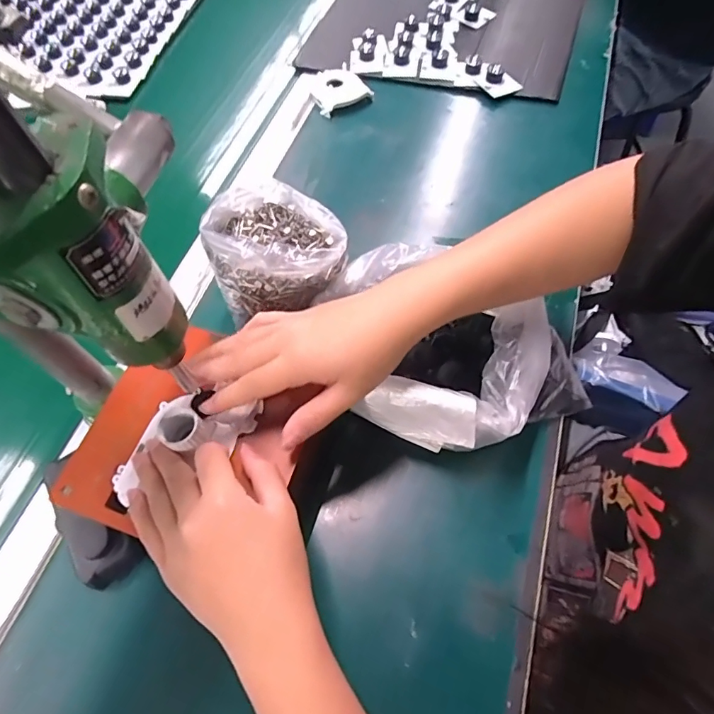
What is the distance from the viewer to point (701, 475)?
0.220m

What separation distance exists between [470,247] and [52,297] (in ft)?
0.817

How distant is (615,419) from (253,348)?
18.08 inches

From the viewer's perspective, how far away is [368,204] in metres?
0.526

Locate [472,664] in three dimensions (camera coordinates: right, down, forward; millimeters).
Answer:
(76, 204, 310)

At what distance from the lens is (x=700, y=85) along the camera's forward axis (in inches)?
37.86

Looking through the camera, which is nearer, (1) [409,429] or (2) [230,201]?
(1) [409,429]

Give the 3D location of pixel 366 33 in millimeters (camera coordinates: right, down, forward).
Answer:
(12, -434, 634)

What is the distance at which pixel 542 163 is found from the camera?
1.795ft

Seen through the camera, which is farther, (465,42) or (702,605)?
(465,42)

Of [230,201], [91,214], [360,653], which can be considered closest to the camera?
[91,214]

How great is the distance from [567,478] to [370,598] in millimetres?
173

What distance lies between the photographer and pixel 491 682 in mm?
304

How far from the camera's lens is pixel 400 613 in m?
0.328

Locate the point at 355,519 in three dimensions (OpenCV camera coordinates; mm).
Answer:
(-1, 126, 362)

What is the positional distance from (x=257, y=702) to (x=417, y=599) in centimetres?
13.5

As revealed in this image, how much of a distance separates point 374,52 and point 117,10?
424mm

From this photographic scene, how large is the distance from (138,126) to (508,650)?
15.17 inches

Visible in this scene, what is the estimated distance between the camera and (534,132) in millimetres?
562

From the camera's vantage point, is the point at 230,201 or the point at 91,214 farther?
the point at 230,201

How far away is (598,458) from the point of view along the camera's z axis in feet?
1.022

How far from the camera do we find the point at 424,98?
59.8 cm

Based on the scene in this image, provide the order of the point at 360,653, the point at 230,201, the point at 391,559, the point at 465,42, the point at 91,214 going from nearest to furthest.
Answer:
the point at 91,214, the point at 360,653, the point at 391,559, the point at 230,201, the point at 465,42
